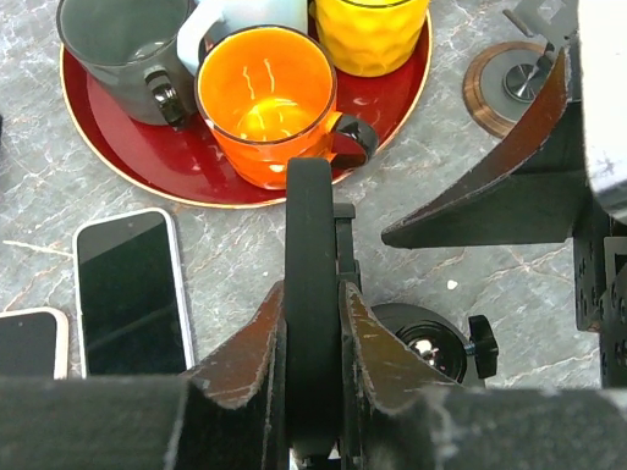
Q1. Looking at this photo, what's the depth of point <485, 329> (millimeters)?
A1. That's 165 millimeters.

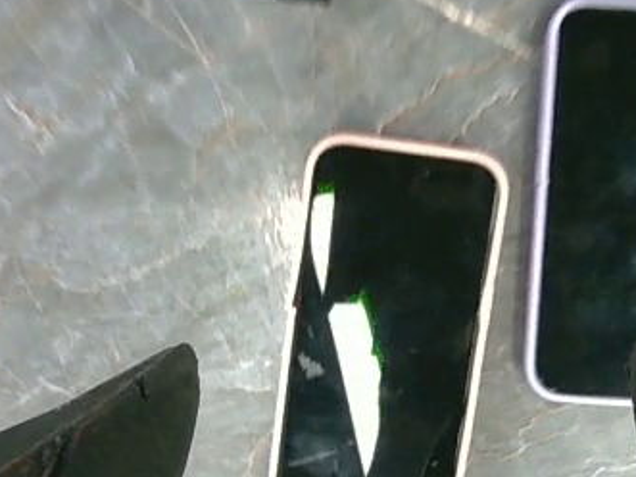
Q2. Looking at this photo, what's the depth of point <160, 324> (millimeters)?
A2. That's 307 millimeters.

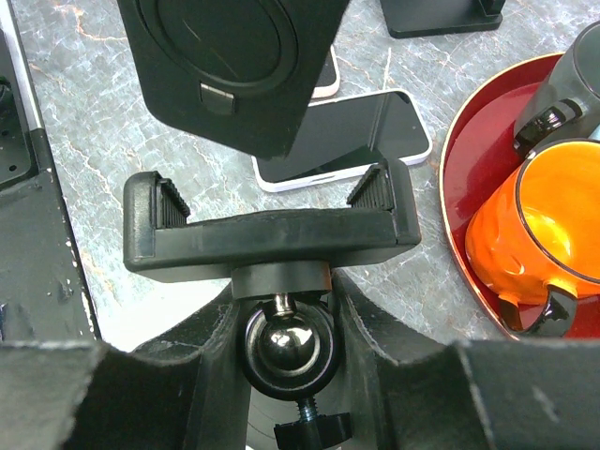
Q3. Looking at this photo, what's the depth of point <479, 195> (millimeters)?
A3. That's 296 millimeters.

